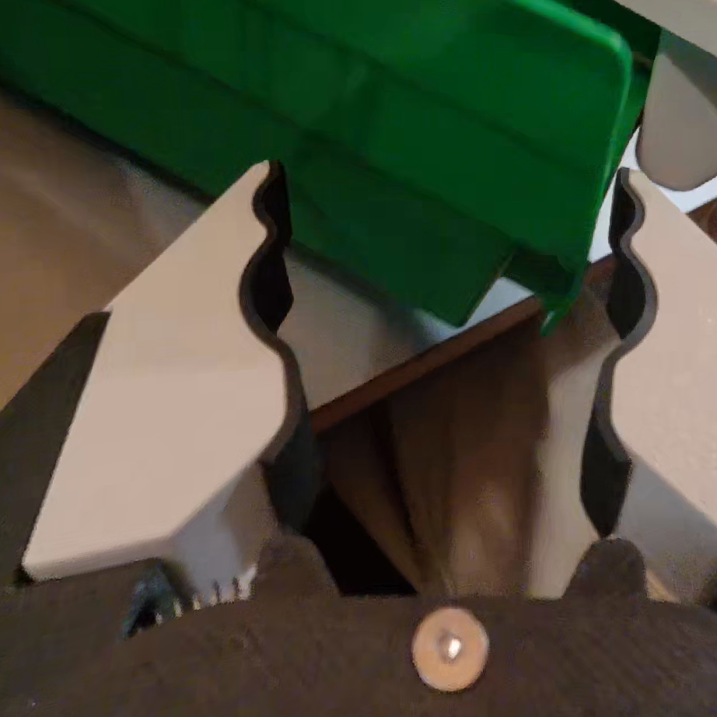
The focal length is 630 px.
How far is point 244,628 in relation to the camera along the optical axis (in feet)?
0.20

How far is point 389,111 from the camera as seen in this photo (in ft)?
0.39

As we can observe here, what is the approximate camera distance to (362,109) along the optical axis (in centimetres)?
12.3

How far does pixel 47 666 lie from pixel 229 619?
16mm

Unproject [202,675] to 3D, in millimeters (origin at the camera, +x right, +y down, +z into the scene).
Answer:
(-11, 23, 58)

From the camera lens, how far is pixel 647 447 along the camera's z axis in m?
0.07

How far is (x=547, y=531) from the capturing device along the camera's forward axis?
0.23 metres

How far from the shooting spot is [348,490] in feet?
0.75

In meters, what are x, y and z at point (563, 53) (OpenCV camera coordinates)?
(0.032, -0.048, 0.087)

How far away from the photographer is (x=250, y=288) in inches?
3.87

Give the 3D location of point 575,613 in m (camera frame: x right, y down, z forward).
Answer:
(0.019, 0.021, 0.056)

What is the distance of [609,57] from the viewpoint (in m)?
0.08

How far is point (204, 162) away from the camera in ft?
0.57
